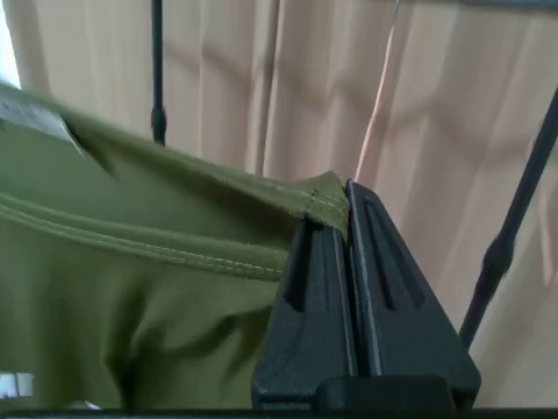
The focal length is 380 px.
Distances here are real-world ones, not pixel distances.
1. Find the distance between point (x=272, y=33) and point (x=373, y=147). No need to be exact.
31 cm.
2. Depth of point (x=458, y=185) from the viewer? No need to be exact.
68 cm.
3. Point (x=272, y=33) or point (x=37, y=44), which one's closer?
Point (x=272, y=33).
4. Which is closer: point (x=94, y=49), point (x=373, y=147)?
Point (x=373, y=147).
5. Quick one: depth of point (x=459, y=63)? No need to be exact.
61 cm.
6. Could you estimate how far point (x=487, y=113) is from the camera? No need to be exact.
60 cm.
